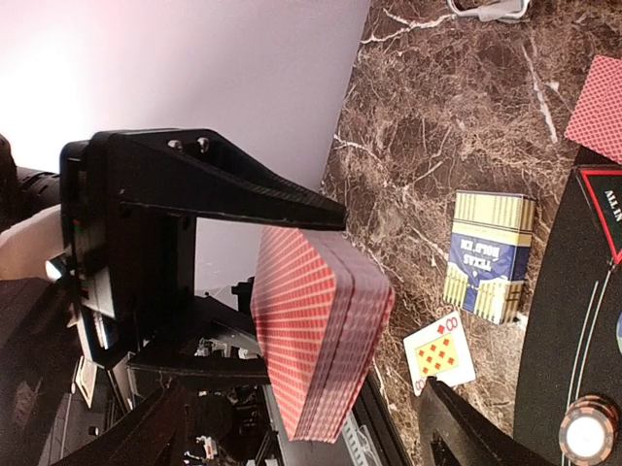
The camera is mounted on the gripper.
To be level with the card at x=437, y=349, the gripper must still advance 5.6 inches.
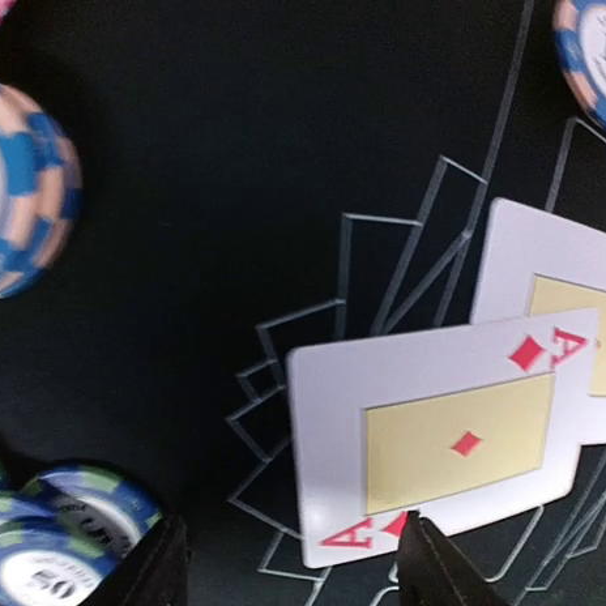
To be level with the card at x=451, y=423, the gripper must still advance 0.8 inches.
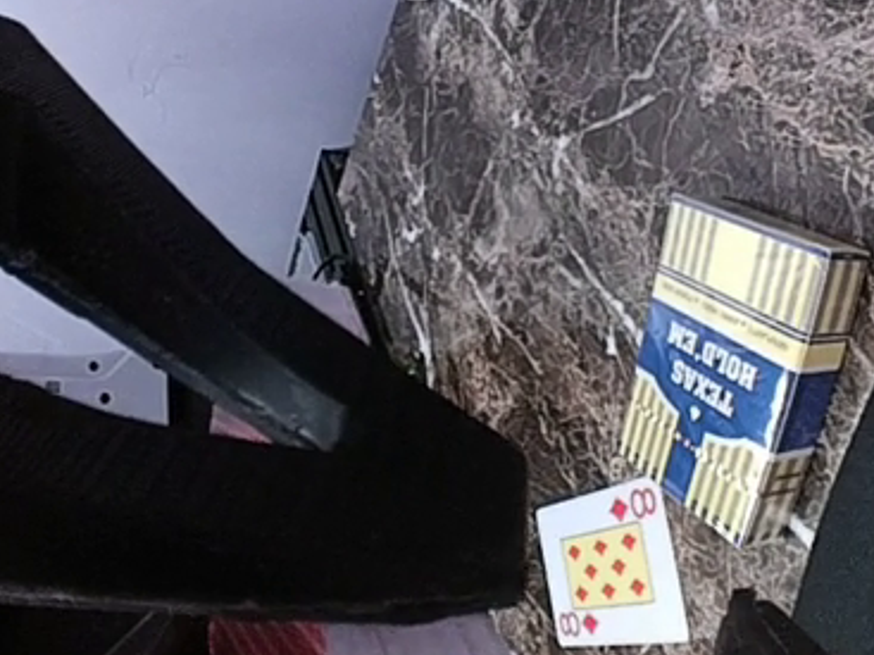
To be level with the card at x=606, y=541, the gripper must still advance 6.2 inches.
